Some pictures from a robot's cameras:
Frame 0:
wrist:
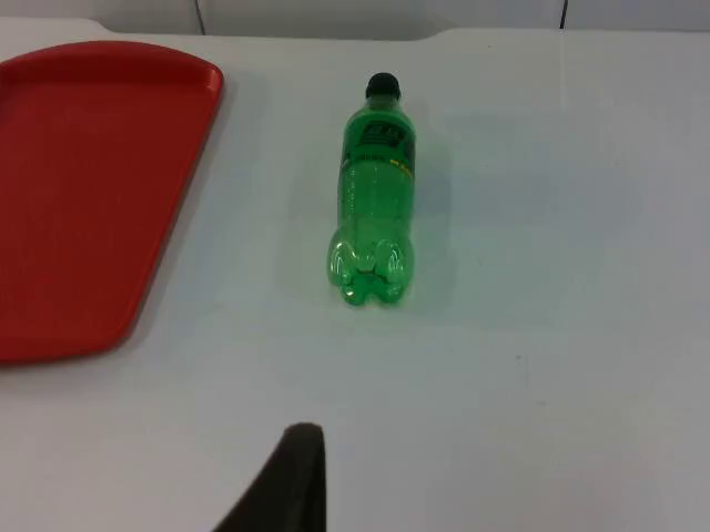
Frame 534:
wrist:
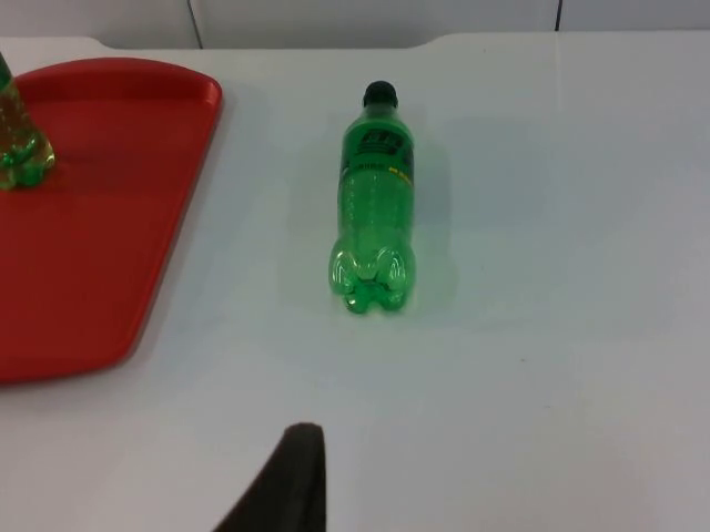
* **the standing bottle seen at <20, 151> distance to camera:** 59 centimeters
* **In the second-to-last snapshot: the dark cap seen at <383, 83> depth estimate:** 59 centimeters
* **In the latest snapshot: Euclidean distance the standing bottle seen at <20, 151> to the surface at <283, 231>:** 25 centimeters
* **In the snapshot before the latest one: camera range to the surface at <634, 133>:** 60 centimeters
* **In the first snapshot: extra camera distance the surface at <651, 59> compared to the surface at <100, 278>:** 15 centimeters
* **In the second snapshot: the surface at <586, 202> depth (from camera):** 55 centimeters
